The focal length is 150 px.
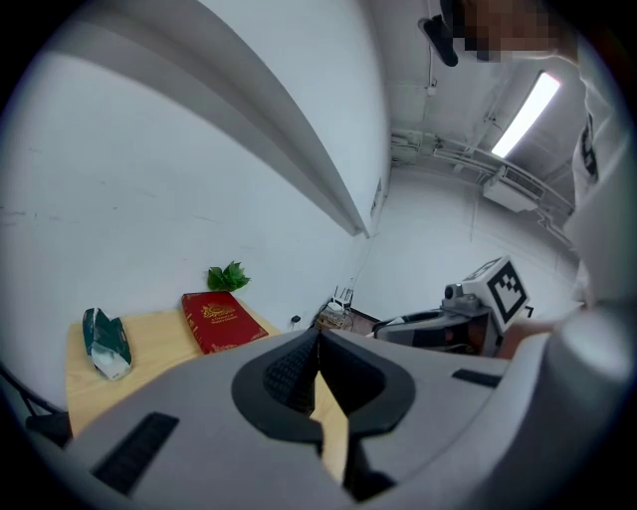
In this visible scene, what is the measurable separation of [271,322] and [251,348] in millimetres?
1024

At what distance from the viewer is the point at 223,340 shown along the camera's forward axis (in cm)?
31.5

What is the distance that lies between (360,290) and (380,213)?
4.897ft

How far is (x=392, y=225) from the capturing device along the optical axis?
2584 mm

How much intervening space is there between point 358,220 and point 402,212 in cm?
140.5

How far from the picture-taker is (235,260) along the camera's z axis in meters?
0.576

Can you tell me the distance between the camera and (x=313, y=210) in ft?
3.220

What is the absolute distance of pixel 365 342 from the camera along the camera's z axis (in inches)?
3.22

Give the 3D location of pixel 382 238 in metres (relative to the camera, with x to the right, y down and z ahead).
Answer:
(1.172, -0.301, 2.628)

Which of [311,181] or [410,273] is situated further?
[410,273]

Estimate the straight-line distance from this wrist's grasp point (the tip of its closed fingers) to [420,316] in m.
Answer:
0.165

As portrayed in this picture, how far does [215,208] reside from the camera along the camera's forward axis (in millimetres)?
434

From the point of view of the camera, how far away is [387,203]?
2656 mm

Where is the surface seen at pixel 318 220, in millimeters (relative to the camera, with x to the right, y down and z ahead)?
(1, -257, 1106)

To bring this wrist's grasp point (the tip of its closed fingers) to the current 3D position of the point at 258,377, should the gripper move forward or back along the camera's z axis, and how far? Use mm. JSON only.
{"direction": "back", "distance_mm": 61}

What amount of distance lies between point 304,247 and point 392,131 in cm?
238.1

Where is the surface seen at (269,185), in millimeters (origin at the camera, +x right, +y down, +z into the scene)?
(-215, -300, 600)

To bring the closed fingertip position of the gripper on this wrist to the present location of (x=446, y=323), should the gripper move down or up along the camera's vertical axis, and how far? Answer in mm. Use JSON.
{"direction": "down", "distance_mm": 20}

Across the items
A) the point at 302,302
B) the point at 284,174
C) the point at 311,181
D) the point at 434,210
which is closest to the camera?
the point at 284,174

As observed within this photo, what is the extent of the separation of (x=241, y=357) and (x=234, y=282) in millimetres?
554

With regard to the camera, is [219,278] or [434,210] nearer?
[219,278]

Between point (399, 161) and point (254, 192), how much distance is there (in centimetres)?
309.9

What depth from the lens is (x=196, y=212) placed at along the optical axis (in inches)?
15.04

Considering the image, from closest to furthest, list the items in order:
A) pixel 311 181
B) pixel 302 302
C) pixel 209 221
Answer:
pixel 209 221 < pixel 311 181 < pixel 302 302

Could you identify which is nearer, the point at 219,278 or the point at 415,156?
the point at 219,278

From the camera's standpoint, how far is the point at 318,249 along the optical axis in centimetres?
127.4

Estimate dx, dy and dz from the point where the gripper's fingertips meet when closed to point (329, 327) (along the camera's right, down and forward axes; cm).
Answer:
(12.6, 82.6, 160.7)
